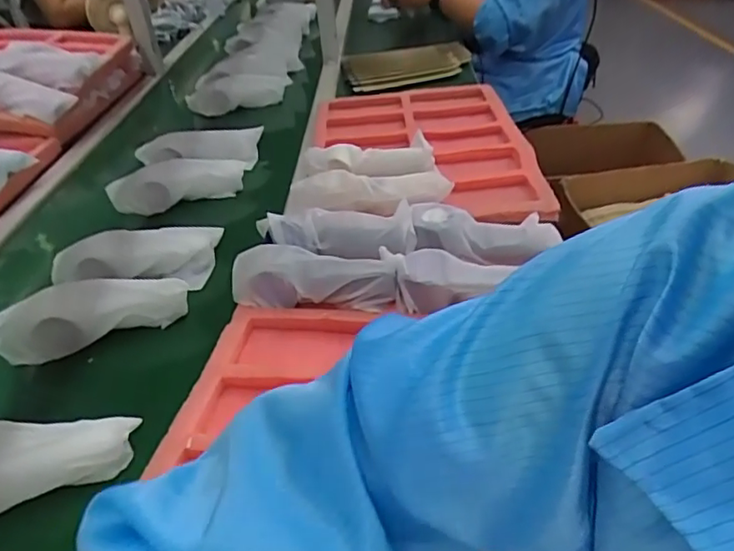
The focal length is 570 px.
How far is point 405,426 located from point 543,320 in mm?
79

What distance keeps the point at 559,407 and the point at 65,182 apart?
0.961 m

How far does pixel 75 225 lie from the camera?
967mm

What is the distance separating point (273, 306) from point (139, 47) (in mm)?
923

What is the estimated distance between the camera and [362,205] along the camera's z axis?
744mm

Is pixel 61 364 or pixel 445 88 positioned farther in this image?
pixel 445 88

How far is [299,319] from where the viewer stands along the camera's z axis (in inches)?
22.94

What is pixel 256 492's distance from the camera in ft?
0.964

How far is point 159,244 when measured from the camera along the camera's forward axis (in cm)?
68.8

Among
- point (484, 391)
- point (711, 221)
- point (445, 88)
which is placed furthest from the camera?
point (445, 88)

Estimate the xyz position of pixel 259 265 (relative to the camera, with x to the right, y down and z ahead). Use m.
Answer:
(-0.111, -0.011, 0.592)

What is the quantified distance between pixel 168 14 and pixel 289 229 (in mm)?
1210

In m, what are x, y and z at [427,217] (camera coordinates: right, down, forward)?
(0.067, -0.064, 0.636)

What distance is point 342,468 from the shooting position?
0.281m

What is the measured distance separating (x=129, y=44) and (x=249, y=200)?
573 millimetres

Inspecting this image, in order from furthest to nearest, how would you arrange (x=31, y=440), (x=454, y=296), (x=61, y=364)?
(x=61, y=364) → (x=454, y=296) → (x=31, y=440)

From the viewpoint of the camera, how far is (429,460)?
26.3cm

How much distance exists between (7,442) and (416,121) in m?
0.777

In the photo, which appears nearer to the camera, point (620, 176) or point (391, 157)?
point (391, 157)

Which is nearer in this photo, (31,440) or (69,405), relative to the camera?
(31,440)

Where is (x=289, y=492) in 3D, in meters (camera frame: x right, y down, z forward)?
(-0.039, 0.109, 0.288)

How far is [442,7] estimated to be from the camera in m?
1.524

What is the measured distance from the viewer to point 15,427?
467mm
